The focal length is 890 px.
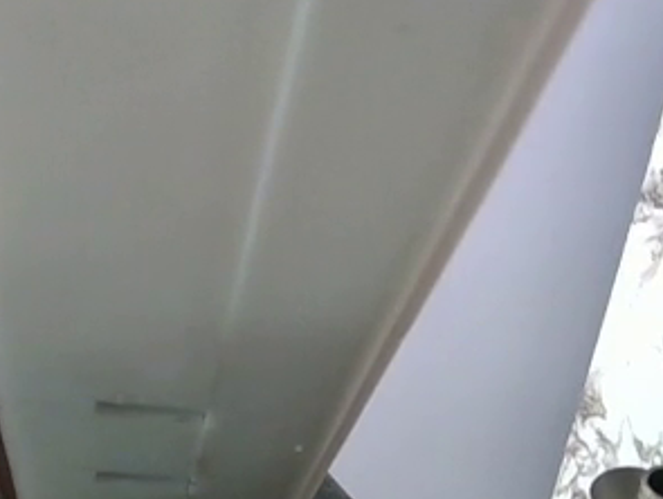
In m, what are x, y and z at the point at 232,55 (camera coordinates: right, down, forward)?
(-0.005, -0.010, 0.048)

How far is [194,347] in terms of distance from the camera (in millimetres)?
65

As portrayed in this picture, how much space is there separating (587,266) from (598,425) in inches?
4.90

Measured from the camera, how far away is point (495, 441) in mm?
601

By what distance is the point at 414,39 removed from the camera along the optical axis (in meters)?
0.048

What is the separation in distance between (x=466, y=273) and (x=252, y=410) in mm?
528

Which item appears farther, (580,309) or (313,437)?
(580,309)

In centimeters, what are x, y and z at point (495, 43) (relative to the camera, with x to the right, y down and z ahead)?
(0.8, -1.1, 4.9)

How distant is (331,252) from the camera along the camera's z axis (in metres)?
0.059

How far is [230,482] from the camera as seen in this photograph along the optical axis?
81mm

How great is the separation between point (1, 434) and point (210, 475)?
0.020 m

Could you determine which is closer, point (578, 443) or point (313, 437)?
point (313, 437)

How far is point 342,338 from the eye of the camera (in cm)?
6.6

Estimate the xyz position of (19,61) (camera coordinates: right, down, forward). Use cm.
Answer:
(-1.7, -1.0, 4.6)

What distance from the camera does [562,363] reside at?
23.51 inches

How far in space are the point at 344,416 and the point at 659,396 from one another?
0.401m

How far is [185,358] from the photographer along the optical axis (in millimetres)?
66

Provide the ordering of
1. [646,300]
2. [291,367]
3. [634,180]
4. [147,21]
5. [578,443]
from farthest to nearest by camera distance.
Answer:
[634,180] > [578,443] > [646,300] > [291,367] > [147,21]

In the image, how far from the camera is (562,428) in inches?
23.63

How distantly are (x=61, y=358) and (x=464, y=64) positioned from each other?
36 millimetres

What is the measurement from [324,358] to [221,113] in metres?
0.024

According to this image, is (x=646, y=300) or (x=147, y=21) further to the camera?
(x=646, y=300)

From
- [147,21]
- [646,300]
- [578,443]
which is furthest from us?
[578,443]
